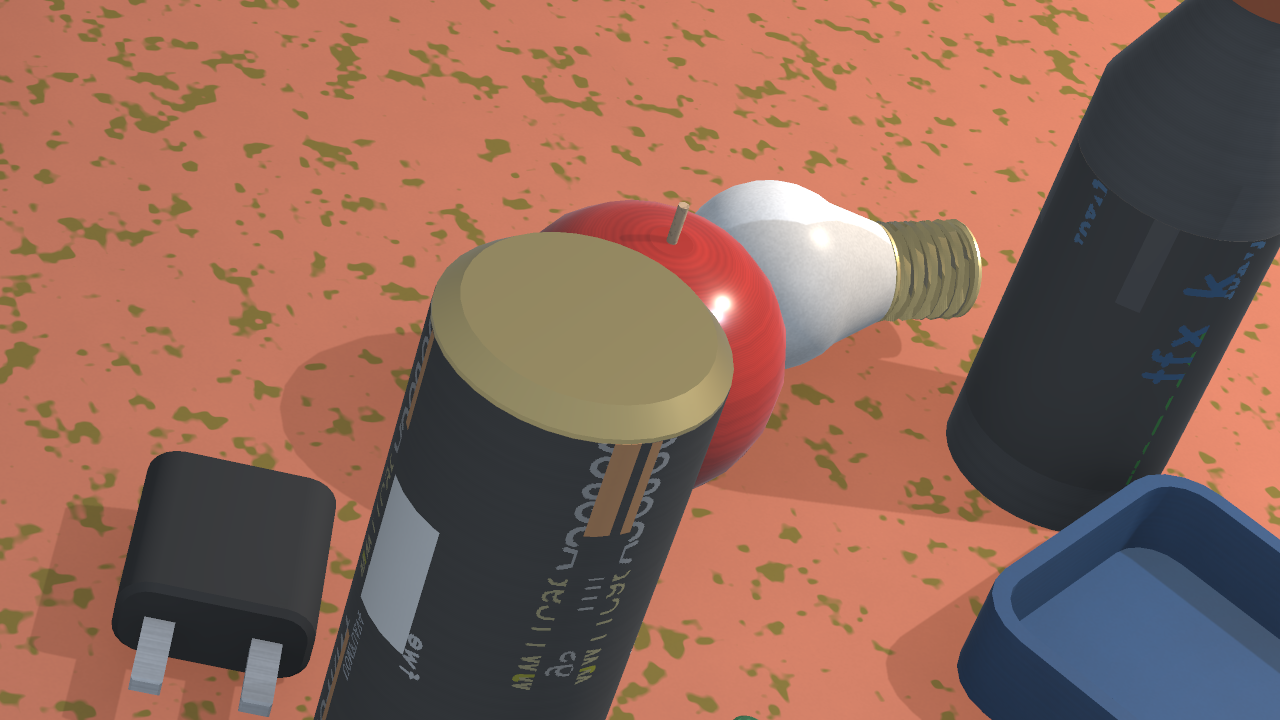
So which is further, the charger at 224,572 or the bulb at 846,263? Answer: It's the bulb.
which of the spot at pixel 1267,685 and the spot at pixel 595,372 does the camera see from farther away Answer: It would be the spot at pixel 1267,685.
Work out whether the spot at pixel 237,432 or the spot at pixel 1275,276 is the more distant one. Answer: The more distant is the spot at pixel 1275,276.
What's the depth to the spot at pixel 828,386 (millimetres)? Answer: 688 millimetres.
